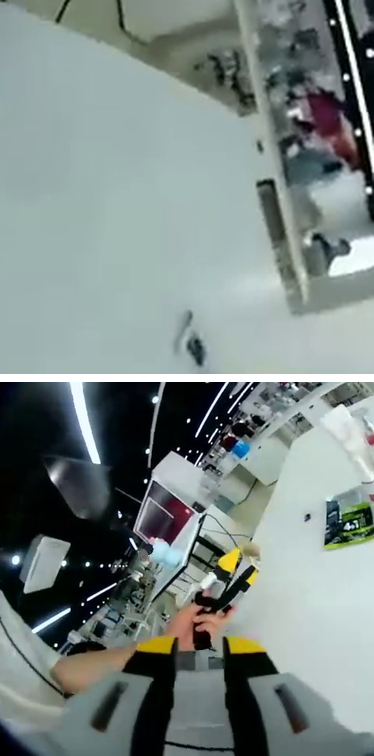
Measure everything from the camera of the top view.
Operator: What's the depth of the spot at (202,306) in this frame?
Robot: about 0.358 metres
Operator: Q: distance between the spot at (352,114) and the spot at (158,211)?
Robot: about 6.173 metres
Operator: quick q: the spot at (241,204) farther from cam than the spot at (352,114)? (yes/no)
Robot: no
